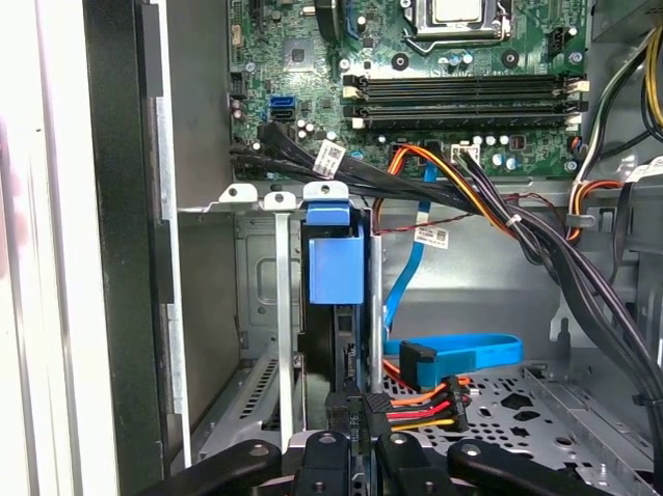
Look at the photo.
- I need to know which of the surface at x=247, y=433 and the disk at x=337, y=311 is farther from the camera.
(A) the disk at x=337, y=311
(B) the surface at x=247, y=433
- (B)
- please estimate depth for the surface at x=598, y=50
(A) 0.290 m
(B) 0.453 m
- (A)
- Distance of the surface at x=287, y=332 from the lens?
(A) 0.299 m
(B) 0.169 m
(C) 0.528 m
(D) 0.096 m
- (B)
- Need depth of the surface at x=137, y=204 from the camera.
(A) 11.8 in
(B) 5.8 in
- (B)
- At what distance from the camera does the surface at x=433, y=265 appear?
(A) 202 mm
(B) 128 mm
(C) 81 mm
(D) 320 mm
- (D)
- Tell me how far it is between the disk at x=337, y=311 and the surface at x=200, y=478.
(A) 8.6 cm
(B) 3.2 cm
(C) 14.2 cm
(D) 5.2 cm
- (A)
